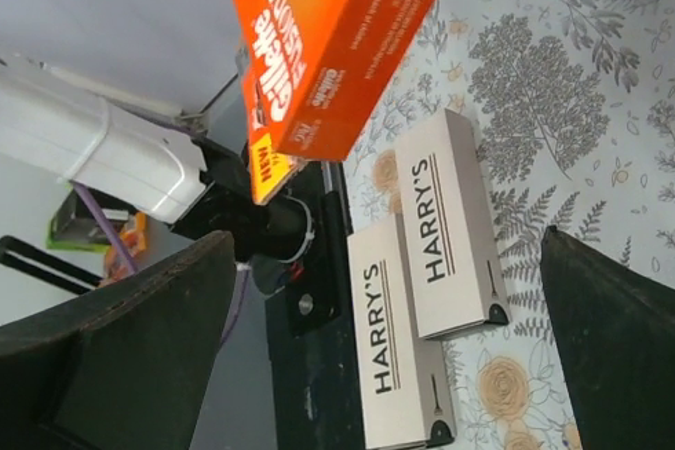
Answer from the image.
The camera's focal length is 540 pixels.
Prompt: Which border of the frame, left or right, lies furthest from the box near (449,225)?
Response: left

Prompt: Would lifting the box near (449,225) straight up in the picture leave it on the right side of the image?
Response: yes

